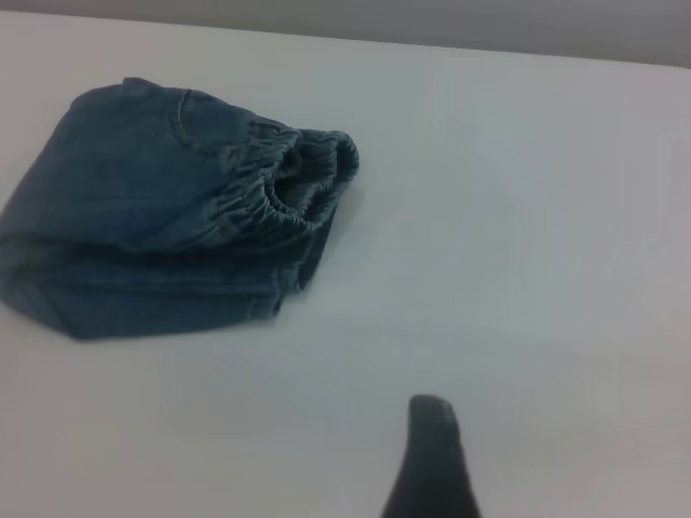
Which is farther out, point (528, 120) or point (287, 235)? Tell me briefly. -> That would be point (528, 120).
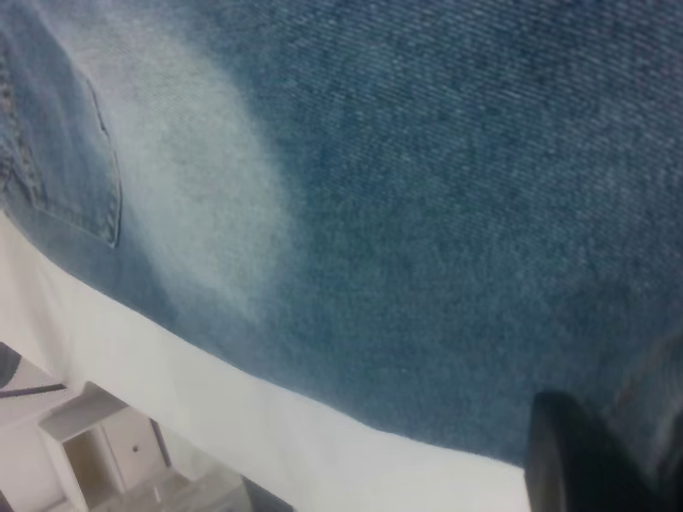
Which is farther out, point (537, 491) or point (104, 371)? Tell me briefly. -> That would be point (104, 371).
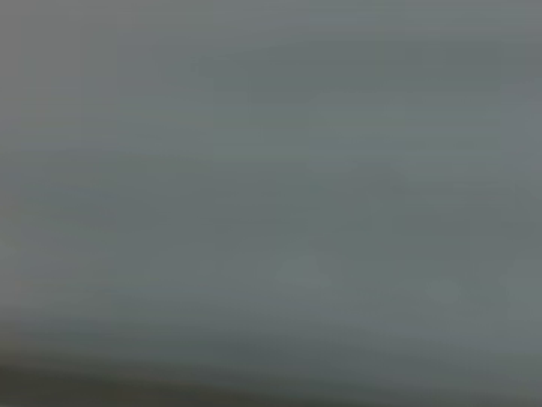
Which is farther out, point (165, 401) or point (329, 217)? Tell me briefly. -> That would be point (165, 401).
